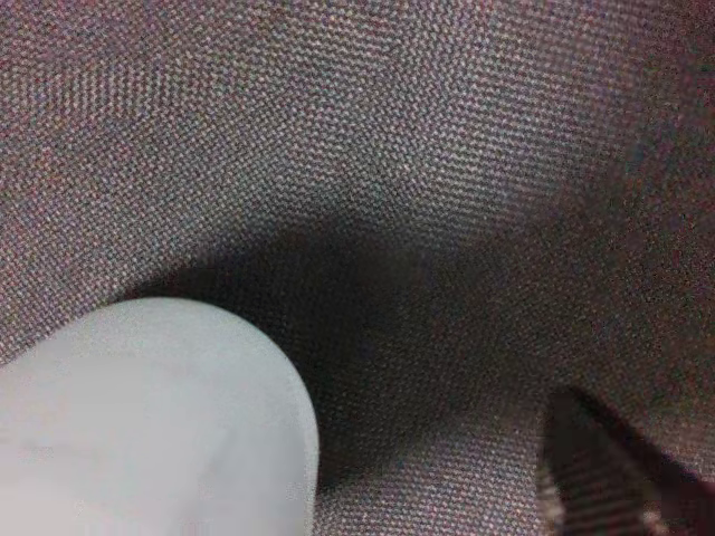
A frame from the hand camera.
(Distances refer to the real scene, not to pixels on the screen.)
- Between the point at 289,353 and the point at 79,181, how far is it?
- Going straight from the point at 79,181 to the point at 289,353 covers 6.3 centimeters.
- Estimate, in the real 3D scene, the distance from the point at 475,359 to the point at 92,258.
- As the crow flies, the point at 475,359 to the point at 92,258 is 9.6 centimeters.
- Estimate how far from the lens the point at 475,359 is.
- The point at 475,359 is at a depth of 16.9 centimeters.
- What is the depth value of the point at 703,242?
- The scene depth at the point at 703,242 is 16.0 centimeters.
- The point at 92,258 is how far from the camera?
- The distance from the camera to the point at 92,258 comes out to 16.2 centimeters.
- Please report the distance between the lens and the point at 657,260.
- From the lens, the point at 657,260 is about 16.1 centimeters away.
